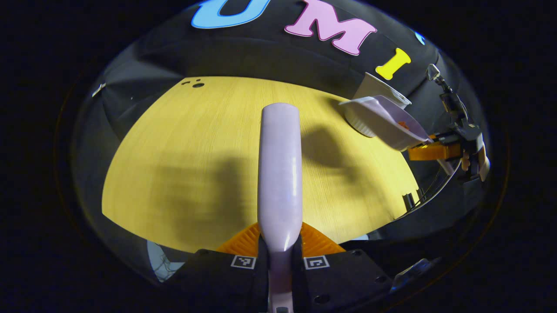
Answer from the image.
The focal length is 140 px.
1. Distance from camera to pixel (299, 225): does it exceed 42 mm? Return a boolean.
True
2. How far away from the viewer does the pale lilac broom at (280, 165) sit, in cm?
Approx. 11.6 cm.
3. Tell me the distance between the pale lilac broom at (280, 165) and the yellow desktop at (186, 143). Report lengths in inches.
Approx. 10.8 in.
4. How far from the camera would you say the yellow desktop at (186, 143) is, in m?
Approx. 0.275 m.
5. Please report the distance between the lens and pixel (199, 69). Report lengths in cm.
Approx. 47.4 cm.
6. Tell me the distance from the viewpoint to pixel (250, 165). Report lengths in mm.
Approx. 284 mm.
